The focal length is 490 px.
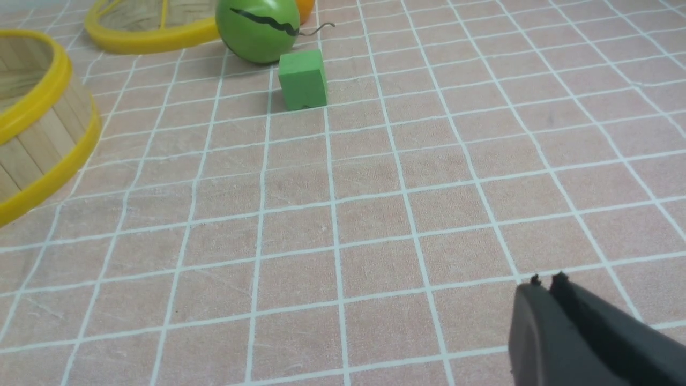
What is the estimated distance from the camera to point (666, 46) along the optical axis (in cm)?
42.1

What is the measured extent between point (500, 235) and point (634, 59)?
0.785 ft

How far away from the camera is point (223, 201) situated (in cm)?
34.2

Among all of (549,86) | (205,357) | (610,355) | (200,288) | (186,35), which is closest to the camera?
(610,355)

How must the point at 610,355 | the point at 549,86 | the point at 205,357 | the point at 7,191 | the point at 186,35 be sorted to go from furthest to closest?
the point at 186,35
the point at 549,86
the point at 7,191
the point at 205,357
the point at 610,355

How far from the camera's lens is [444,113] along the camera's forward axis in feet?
1.274

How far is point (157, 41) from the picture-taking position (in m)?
0.524

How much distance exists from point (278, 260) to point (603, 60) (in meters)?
0.325

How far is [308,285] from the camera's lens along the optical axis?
27.9 cm

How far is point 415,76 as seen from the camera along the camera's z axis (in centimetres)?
43.5

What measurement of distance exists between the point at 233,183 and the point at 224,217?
1.41 inches

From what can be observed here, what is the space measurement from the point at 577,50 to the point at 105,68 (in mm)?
469

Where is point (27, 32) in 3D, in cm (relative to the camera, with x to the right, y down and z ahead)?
(-29.2, -15.2, 43.6)

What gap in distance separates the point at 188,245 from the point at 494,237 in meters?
0.192

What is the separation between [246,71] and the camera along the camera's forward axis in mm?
480

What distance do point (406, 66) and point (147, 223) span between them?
26.3 centimetres

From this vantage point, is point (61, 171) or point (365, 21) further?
point (365, 21)

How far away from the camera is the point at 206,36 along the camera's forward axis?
1.745ft

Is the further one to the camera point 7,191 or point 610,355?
point 7,191

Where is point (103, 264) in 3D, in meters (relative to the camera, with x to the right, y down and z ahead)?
(-0.159, 0.040, 0.311)

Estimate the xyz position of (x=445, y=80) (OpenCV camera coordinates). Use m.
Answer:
(0.080, -0.106, 0.424)

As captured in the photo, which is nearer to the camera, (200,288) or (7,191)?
(200,288)

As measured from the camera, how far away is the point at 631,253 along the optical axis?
0.270 metres
